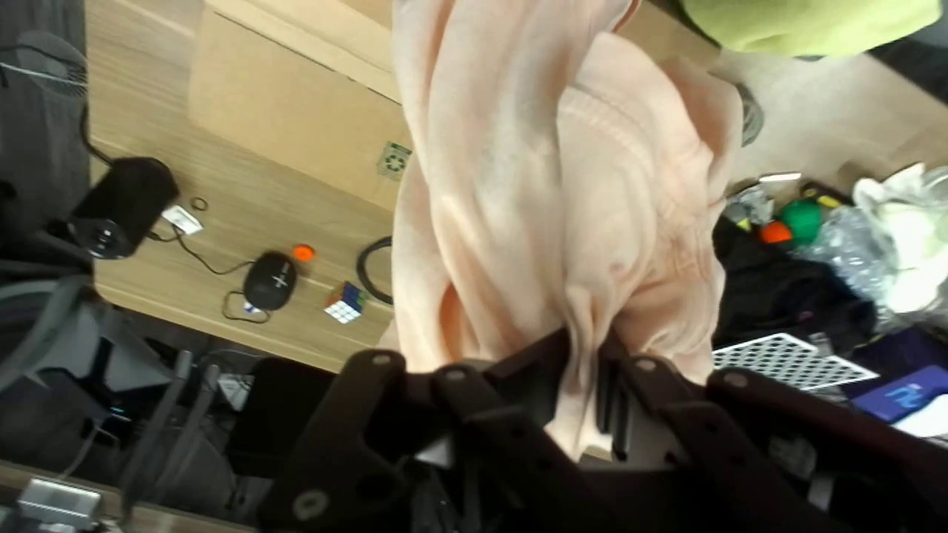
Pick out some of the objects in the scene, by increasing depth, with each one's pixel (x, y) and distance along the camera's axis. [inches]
cardboard box: [308, 86]; 22.9 in
black cylindrical speaker: [116, 215]; 36.0 in
clear plastic bag: [846, 242]; 36.6 in
green ball: [803, 218]; 37.1 in
white perforated plastic tray: [783, 357]; 40.8 in
orange bottle cap: [302, 252]; 45.0 in
rubik's cube: [346, 303]; 46.3 in

